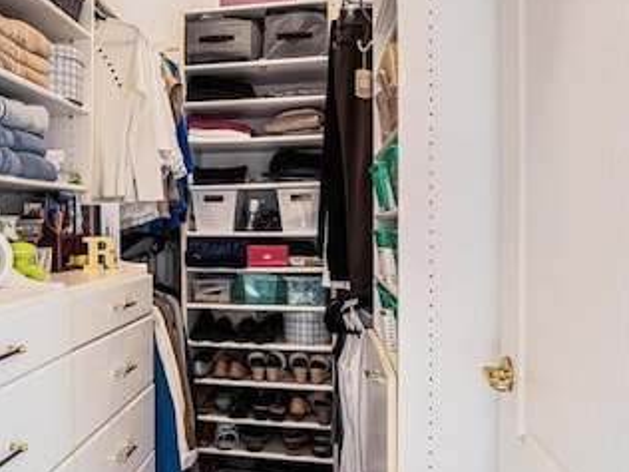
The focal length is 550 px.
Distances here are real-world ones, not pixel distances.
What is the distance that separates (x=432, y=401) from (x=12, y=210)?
53.9 inches

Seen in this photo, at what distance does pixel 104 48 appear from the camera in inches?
80.0

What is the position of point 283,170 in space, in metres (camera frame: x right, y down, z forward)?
(-0.17, -0.32, 2.67)

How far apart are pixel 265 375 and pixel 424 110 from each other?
1.77 metres

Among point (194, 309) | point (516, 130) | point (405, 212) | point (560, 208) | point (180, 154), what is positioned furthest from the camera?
point (194, 309)

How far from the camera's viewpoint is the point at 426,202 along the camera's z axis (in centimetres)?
124

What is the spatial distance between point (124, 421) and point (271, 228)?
1.36 m

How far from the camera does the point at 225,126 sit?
265 centimetres

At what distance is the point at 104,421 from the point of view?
4.48ft

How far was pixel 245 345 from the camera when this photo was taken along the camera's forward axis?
2.60 meters

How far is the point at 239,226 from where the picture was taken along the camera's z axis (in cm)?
273

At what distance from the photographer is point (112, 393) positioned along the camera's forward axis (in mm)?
1427

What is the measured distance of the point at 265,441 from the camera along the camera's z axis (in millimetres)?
2679

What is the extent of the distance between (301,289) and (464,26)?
1646 millimetres

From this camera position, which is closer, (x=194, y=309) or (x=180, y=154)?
(x=180, y=154)

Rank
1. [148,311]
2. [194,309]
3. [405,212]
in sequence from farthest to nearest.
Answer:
[194,309]
[148,311]
[405,212]

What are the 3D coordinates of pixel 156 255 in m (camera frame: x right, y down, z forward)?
(-0.80, 0.10, 2.66)

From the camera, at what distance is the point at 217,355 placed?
2725mm

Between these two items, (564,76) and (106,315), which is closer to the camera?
(564,76)

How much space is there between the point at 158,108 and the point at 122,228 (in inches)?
20.4

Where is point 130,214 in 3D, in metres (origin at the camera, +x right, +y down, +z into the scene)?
(-0.77, -0.09, 2.18)

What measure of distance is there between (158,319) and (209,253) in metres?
0.70
